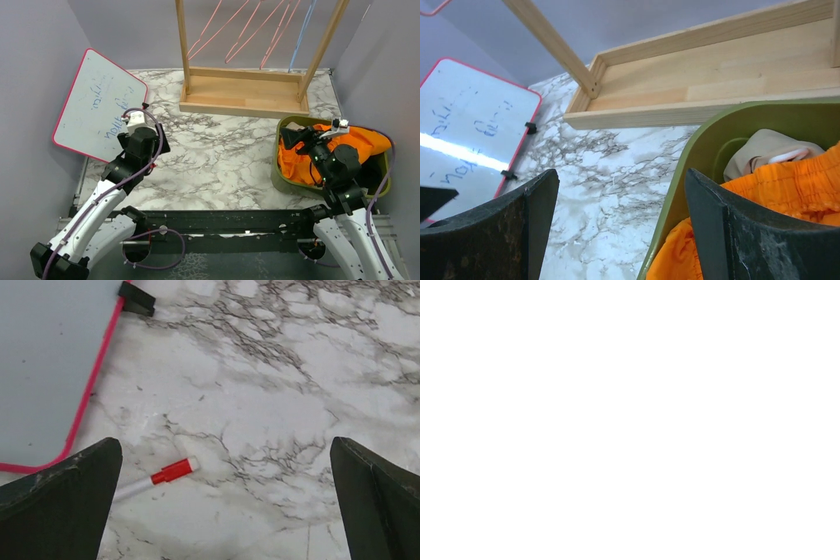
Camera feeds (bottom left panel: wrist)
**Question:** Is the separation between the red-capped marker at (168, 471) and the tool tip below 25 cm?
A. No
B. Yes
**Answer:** B

